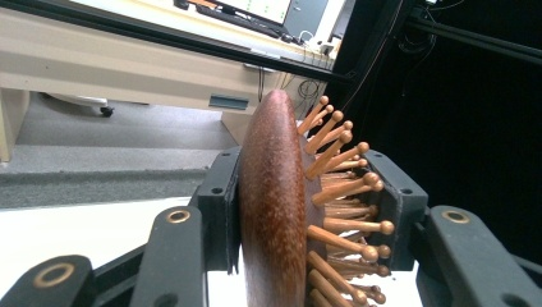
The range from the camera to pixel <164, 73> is 48.1 inches.
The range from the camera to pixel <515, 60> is 37.1 inches.
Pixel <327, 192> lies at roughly 3.7 inches from the camera.
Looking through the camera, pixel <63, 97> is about 59.2 inches away.
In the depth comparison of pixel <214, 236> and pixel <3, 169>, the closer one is pixel <214, 236>.
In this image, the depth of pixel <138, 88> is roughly 47.9 inches.
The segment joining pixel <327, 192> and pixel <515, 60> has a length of 48.1 inches.
